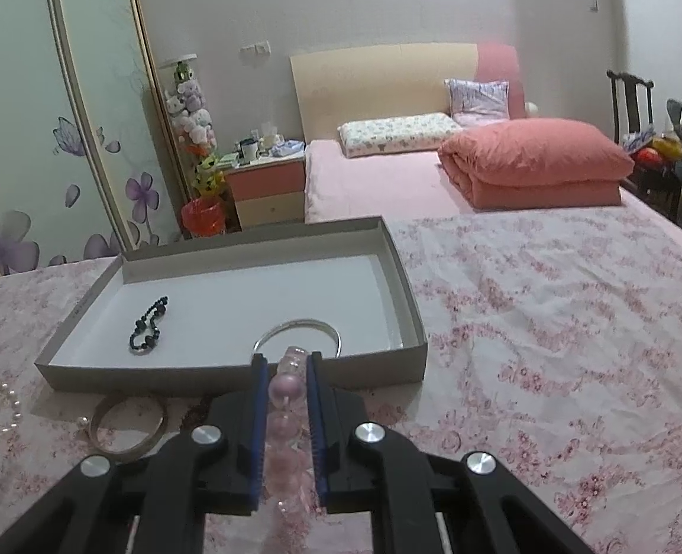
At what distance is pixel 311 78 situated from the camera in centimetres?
194.8

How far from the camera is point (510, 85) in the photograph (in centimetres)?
195.0

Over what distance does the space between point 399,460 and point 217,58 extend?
2.40 meters

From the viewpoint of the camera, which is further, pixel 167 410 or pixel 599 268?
pixel 599 268

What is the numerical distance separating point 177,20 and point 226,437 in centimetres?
250.8

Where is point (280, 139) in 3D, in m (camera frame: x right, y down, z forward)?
(-0.348, -0.832, 2.071)

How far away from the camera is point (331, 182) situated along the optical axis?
60.10 inches

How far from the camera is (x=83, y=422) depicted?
21.2 centimetres

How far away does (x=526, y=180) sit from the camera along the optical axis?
1071 millimetres

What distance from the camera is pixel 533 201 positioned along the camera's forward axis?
3.680 feet

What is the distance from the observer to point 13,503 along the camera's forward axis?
0.14 m

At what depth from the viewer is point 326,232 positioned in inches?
15.89

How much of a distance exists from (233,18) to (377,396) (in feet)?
7.68

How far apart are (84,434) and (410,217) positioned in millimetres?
1105

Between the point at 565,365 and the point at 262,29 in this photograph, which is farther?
the point at 262,29

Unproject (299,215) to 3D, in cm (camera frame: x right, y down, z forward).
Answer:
(-23.8, -36.0, 209.9)

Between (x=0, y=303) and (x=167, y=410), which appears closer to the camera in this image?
(x=167, y=410)
